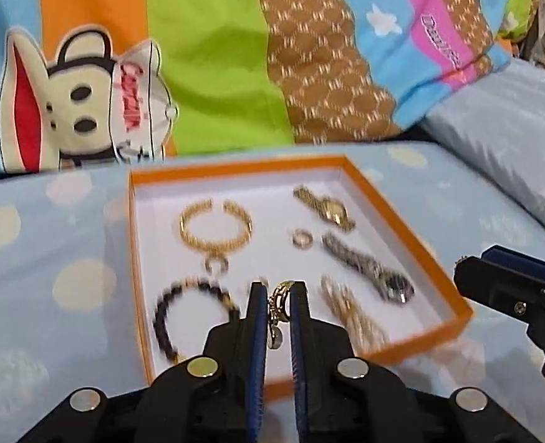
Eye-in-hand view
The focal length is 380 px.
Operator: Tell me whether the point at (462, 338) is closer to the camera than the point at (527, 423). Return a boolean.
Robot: False
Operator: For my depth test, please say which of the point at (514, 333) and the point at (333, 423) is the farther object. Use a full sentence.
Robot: Between the point at (514, 333) and the point at (333, 423), the greater distance from the camera belongs to the point at (514, 333).
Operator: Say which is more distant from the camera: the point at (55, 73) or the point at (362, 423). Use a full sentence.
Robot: Seen from the camera, of the point at (55, 73) and the point at (362, 423) the further one is the point at (55, 73).
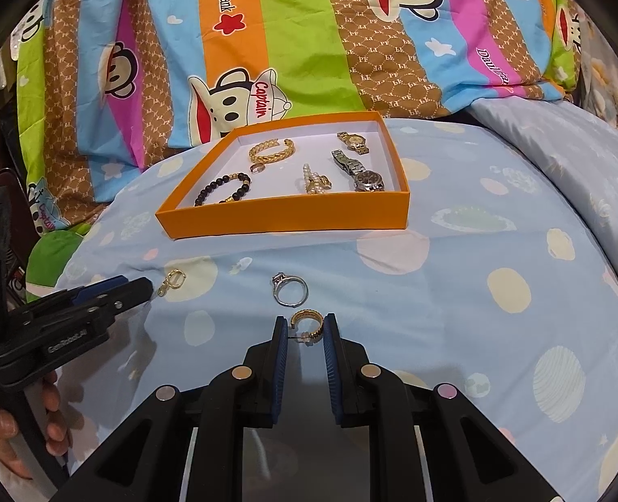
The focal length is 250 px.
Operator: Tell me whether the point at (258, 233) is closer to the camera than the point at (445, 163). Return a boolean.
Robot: True
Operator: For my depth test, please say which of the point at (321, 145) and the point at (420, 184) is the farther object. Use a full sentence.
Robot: Between the point at (321, 145) and the point at (420, 184), the greater distance from the camera belongs to the point at (321, 145).
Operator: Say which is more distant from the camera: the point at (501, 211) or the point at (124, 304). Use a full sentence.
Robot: Seen from the camera, of the point at (501, 211) and the point at (124, 304) the further one is the point at (501, 211).
